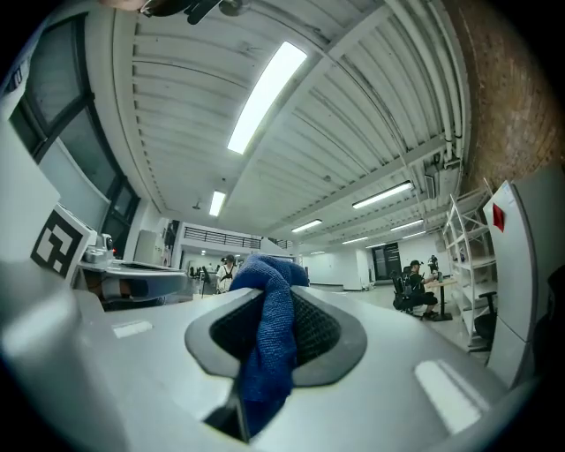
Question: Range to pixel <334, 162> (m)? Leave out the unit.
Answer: 1.91

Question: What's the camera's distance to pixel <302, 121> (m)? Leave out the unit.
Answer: 1.31

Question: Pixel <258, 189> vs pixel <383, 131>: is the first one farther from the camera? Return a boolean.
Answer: True

